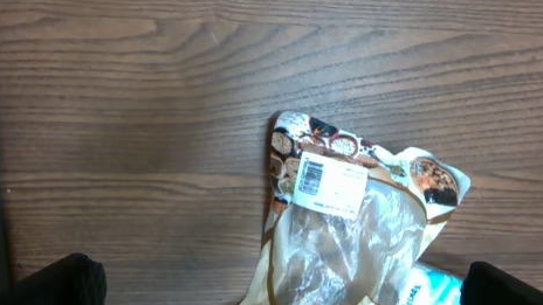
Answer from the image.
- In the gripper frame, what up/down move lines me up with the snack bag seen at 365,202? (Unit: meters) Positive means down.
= 0.085
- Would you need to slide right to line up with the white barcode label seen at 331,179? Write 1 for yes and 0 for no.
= 1
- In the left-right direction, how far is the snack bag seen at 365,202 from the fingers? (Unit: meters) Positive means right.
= 0.061
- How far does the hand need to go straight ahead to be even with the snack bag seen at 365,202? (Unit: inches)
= 6.1
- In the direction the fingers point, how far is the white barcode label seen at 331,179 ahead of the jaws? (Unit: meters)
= 0.161
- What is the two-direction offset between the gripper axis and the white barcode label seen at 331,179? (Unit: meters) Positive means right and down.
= [0.036, 0.069]
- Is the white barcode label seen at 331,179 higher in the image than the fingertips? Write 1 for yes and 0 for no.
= 1
